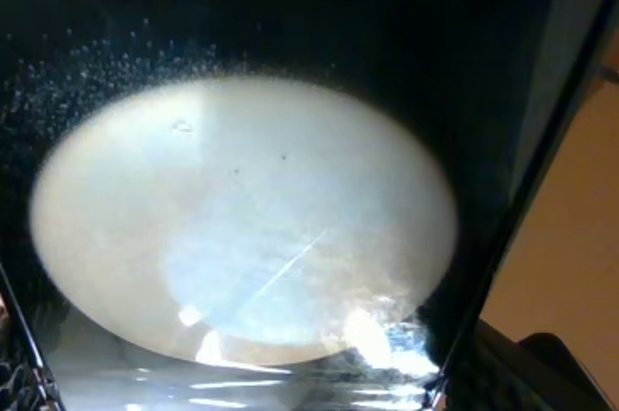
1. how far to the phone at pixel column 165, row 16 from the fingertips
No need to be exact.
~6 cm
